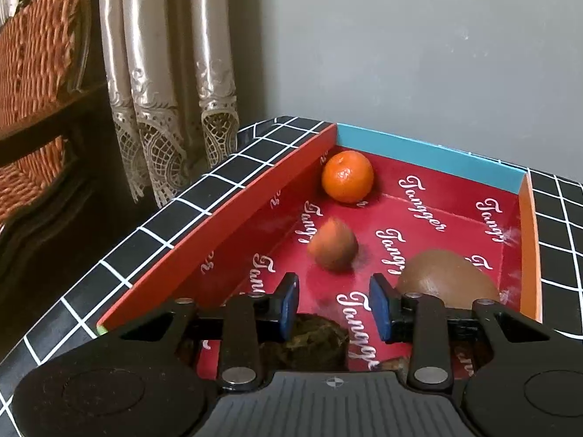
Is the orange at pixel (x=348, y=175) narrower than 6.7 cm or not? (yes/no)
yes
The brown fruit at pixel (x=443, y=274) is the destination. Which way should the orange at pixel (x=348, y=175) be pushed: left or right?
right
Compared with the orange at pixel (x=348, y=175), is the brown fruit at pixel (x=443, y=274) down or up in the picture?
down
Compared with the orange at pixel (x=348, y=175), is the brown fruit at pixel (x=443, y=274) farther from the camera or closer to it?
closer
